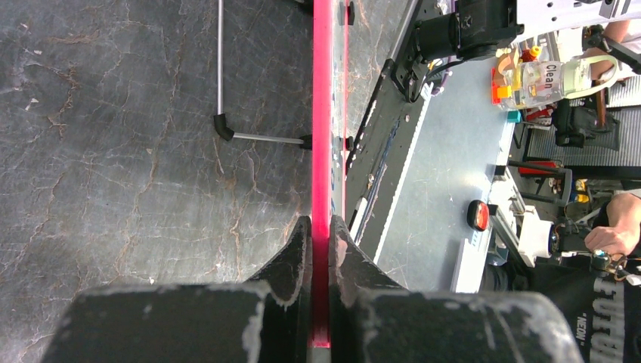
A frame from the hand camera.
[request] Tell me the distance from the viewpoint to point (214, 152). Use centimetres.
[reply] Point (214, 152) sits about 29.9 centimetres away.
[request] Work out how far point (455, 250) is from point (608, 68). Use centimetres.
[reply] Looks like 55.2 centimetres.
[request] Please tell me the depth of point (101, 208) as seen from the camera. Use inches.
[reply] Roughly 9.4 inches.
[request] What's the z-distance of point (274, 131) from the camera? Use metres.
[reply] Somewhere near 0.346 metres.
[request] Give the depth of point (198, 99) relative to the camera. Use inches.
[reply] I'd say 11.3 inches.
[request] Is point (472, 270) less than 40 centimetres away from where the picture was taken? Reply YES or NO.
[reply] NO
